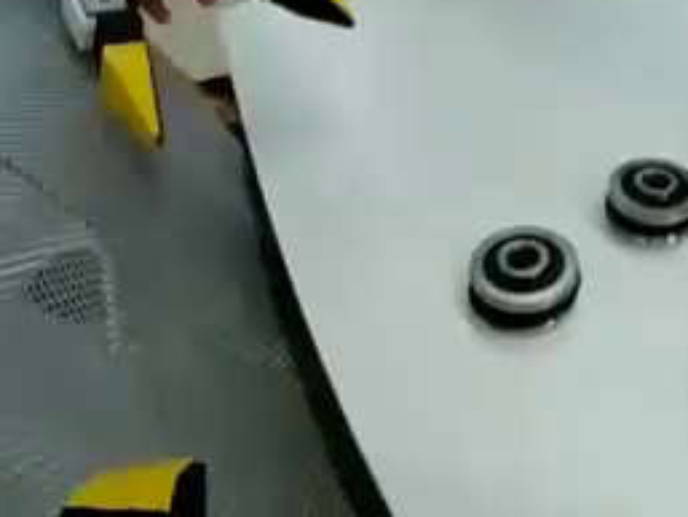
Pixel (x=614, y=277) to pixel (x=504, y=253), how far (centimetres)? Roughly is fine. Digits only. 5
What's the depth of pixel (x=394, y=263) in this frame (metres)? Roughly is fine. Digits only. 0.24
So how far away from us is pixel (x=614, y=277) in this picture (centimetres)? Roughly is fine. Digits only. 20
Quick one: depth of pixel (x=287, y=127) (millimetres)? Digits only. 348
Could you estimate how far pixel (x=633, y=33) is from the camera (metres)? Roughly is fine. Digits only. 0.33
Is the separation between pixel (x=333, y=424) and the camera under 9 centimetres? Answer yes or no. no
